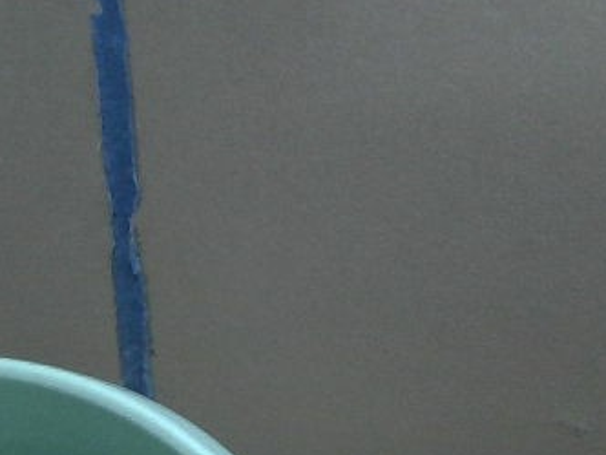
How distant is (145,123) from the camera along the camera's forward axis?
0.738ft

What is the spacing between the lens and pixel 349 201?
215mm

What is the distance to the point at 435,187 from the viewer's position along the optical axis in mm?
211

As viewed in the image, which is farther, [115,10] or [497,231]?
[115,10]

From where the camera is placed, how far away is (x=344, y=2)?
0.218 meters

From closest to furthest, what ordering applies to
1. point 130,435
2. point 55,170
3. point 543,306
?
1. point 130,435
2. point 543,306
3. point 55,170

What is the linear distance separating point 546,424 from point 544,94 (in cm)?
8.0

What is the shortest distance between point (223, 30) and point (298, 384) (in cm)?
9.4

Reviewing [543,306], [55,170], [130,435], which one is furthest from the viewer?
[55,170]

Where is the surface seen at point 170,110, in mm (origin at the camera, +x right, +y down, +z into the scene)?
(-35, -31, 224)

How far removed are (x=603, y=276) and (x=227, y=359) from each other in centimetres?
9.5

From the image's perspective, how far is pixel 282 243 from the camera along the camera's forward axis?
21.7cm

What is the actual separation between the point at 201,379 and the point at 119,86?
81mm

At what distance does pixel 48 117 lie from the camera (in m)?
0.229

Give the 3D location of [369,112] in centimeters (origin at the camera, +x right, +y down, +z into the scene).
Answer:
(1.7, -2.9, 21.5)

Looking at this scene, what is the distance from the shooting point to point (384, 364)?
0.210 metres

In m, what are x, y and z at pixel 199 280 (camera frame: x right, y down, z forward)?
(-0.027, 0.014, 0.219)

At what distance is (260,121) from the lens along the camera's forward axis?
0.220 meters

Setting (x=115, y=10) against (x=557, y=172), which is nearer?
(x=557, y=172)

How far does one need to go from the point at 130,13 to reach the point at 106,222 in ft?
0.184

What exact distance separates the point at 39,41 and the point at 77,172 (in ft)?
0.124

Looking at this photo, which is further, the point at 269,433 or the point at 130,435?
the point at 269,433

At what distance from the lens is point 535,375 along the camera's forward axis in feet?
0.670
